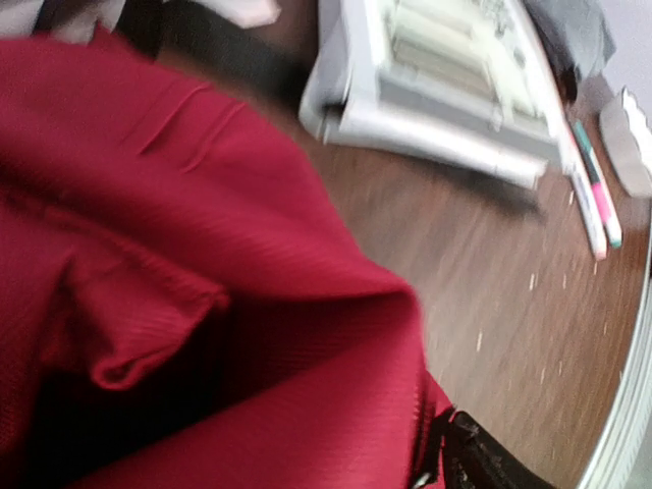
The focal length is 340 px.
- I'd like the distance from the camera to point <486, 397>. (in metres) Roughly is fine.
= 0.16
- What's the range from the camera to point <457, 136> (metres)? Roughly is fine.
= 0.14
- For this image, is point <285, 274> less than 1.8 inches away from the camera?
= nope
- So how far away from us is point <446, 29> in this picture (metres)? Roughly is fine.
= 0.16
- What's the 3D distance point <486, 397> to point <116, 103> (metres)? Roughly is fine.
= 0.21
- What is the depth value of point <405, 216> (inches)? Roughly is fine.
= 6
